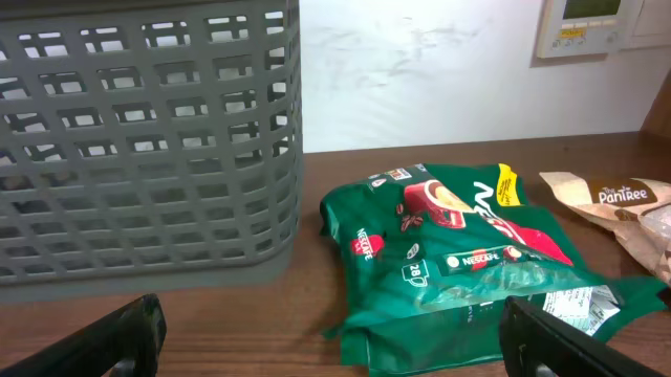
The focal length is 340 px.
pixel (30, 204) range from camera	27 centimetres.
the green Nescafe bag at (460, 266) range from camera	23 centimetres.
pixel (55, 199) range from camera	27 centimetres.
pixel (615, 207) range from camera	38 centimetres.
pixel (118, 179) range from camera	26 centimetres.
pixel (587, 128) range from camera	61 centimetres.
